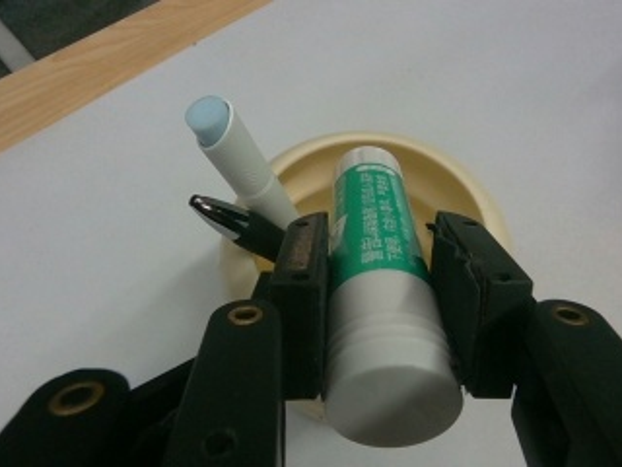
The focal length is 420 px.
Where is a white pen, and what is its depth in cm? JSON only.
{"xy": [228, 148], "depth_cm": 10.5}
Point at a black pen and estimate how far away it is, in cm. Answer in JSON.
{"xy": [238, 222], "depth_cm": 12.1}
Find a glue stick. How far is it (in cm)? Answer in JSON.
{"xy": [391, 388], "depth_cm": 7.4}
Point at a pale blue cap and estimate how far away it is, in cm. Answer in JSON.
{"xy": [208, 111], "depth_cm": 9.9}
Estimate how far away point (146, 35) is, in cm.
36.2
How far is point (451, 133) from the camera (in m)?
0.293
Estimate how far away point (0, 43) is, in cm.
119.6
